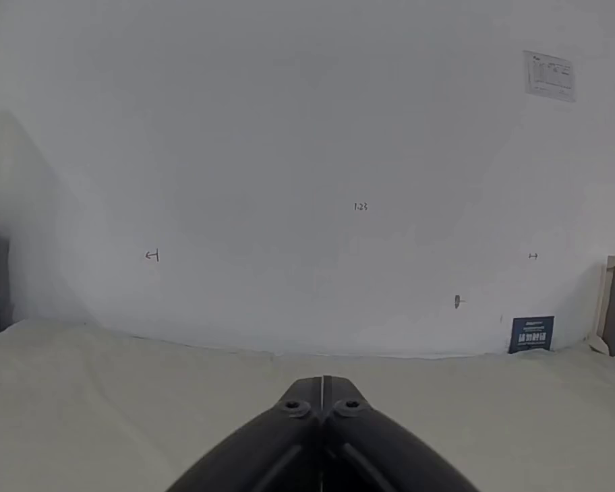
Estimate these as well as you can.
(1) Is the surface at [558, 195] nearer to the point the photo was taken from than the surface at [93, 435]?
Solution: No
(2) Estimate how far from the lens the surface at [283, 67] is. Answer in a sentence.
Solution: It's about 1100 mm away.
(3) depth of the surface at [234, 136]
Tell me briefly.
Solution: Estimated at 1125 mm.
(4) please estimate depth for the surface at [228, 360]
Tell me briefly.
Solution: 1030 mm, roughly.
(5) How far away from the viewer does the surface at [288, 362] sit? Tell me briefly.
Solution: Estimated at 1058 mm.
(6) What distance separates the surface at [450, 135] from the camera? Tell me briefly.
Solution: 1120 mm from the camera.
